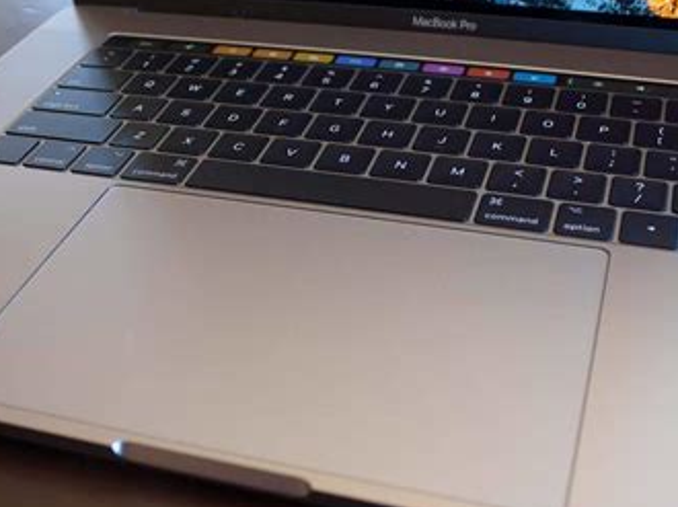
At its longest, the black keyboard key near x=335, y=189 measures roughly 8.8 centimetres.
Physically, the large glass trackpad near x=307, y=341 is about 15.8 centimetres in length.
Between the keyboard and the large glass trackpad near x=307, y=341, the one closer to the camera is the large glass trackpad.
